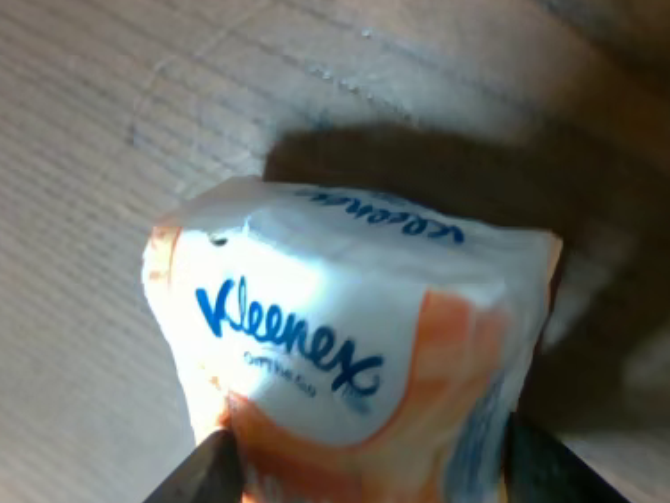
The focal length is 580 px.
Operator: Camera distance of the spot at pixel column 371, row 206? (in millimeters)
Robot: Somewhere near 82 mm.
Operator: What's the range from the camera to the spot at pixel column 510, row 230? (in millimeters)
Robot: Roughly 83 mm.
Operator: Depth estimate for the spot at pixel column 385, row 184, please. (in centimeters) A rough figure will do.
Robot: Close to 9 cm.
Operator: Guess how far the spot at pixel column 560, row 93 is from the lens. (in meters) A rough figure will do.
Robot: The spot at pixel column 560, row 93 sits about 0.07 m away.
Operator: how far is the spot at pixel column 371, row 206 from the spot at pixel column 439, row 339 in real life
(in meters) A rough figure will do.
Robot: Estimated: 0.02 m.
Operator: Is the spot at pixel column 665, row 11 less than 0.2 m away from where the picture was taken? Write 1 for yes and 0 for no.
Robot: 1
